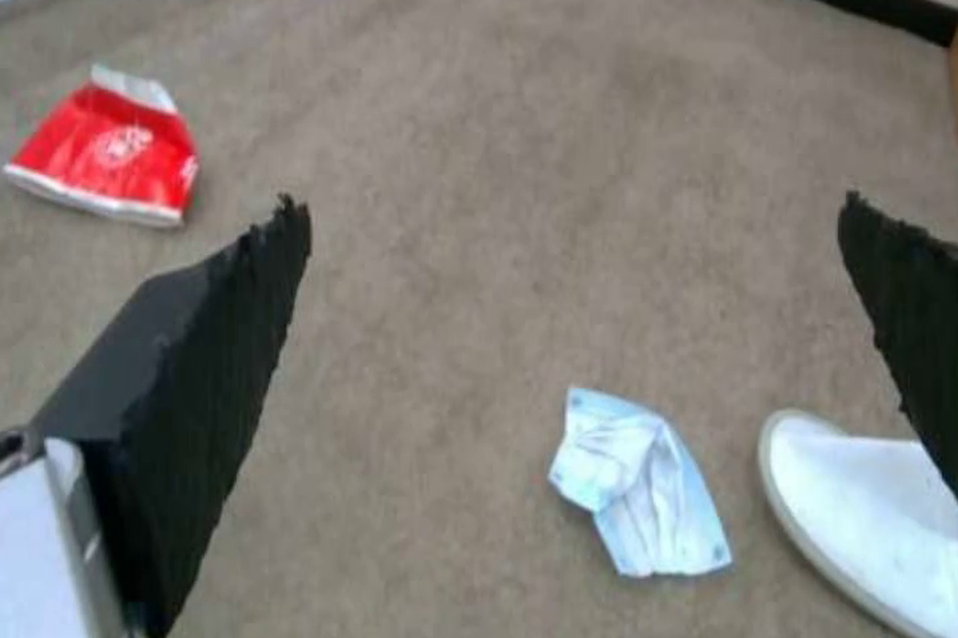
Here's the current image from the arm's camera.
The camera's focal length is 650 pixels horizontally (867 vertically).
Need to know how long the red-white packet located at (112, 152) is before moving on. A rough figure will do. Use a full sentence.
The longest measurement of the red-white packet located at (112, 152) is around 151 mm.
